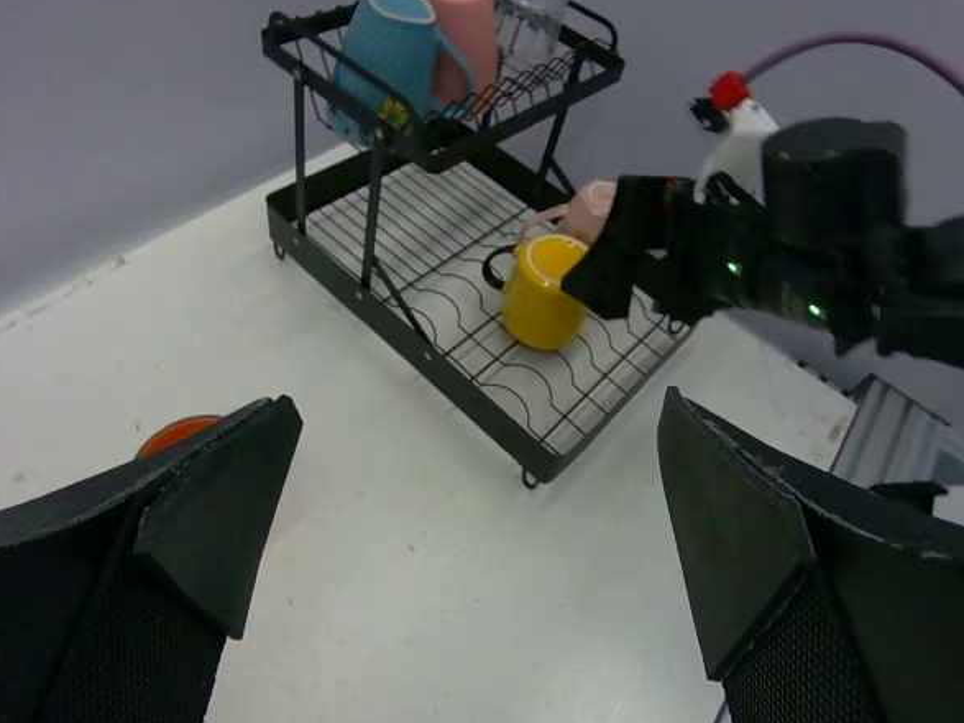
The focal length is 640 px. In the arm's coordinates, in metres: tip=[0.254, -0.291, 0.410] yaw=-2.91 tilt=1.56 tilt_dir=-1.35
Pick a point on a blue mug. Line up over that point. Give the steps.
Blue mug: pixel (386, 55)
Going straight down, the gripper lands: below the picture
Error right in the picture ≈ -0.056 m
Error up in the picture ≈ 0.382 m
Picture right, in the arm's axes = (cos(yaw), sin(yaw)) = (cos(-2.91), sin(-2.91)) = (-0.973, -0.230)
Picture up, in the arm's axes = (-sin(yaw), cos(yaw)) = (0.230, -0.973)
Move = error right * picture right + error up * picture up = -0.056 * (-0.973, -0.230) + 0.382 * (0.230, -0.973) = (0.142, -0.359) m
New position = tip + move = (0.254, -0.291) + (0.142, -0.359) = (0.396, -0.650) m
Distance to move = sqrt(0.142^2 + (-0.359)^2) = 0.386 m
Already lined up (within 0.02 m)? 0.386 >= 0.02, so no
